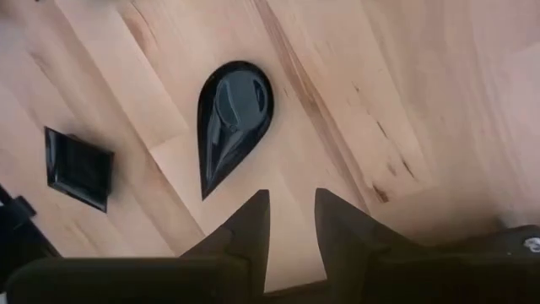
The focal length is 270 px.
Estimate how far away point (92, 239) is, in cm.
29.2
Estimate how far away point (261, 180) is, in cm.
21.8
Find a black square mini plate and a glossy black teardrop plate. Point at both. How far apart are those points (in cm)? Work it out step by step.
Black square mini plate: pixel (79, 161), depth ≈ 23.6 cm
Glossy black teardrop plate: pixel (234, 113), depth ≈ 18.4 cm
Difference across the image ≈ 14.6 cm
Depth difference = 23.6 − 18.4 = 5.2 cm
Straight-line distance = √(difference across the image² + depth difference²) = √(14.6² + 5.2²) = 15.5 cm
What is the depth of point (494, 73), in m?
0.156
